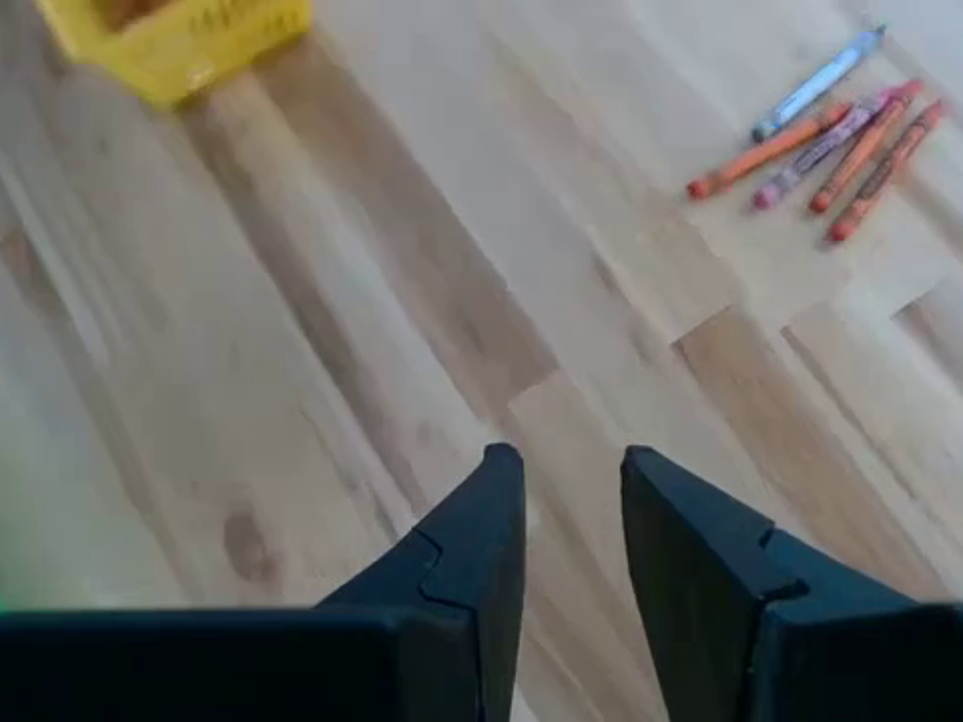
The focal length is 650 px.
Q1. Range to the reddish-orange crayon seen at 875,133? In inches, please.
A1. Approx. 12.0 inches

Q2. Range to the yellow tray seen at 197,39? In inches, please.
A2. Approx. 11.6 inches

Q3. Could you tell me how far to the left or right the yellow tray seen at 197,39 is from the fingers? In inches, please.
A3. 6.3 inches to the left

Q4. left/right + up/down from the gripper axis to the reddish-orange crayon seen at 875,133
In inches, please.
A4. 6.2 inches to the right; 2.0 inches up

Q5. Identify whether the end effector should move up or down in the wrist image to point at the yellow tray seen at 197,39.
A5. Up

